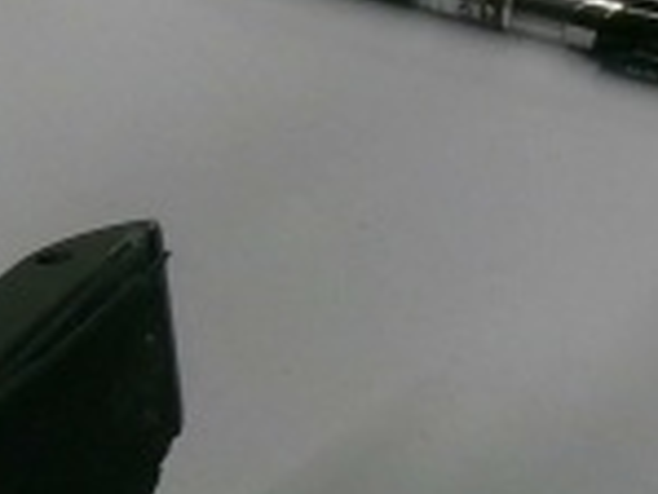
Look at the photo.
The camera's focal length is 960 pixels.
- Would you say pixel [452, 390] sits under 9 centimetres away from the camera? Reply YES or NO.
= NO
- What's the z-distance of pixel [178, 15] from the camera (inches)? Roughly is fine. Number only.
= 7
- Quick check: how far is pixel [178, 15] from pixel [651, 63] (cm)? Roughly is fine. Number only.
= 9
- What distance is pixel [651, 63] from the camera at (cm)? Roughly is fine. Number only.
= 16
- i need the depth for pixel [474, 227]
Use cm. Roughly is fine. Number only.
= 15
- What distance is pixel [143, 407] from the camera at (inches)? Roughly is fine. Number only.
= 3
